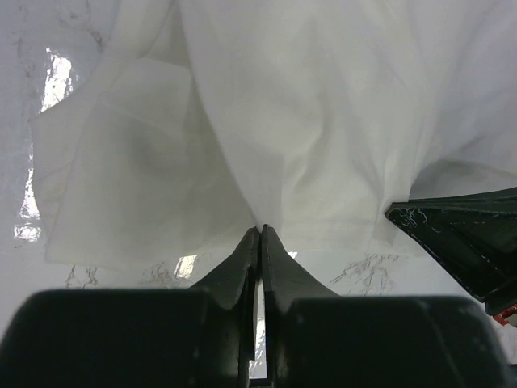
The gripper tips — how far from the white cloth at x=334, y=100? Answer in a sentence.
The gap is 3.7 inches.
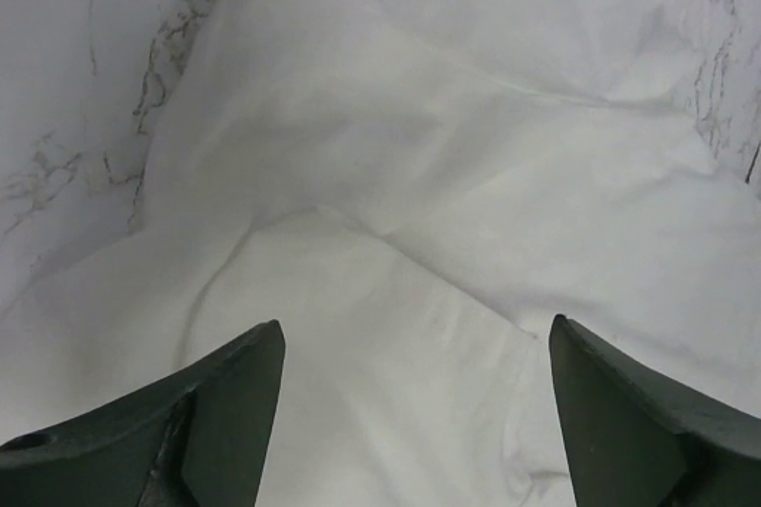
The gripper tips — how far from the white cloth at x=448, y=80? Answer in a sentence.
The gap is 4.7 inches.
